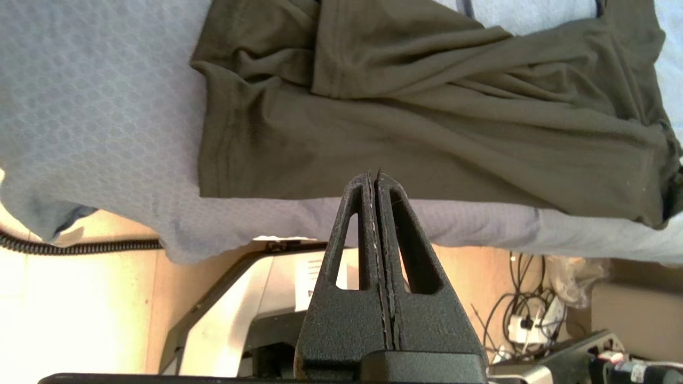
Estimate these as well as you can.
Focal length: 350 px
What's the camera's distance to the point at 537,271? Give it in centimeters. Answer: That's 137.1 cm.
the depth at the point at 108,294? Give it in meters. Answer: The point at 108,294 sits about 0.649 m away.
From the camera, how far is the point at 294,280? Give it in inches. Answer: Approximately 23.7 in.
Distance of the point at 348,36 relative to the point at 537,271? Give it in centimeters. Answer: 144.9 cm or so.
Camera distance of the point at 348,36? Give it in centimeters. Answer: It's about 21.3 cm away.
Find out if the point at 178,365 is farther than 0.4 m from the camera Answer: yes
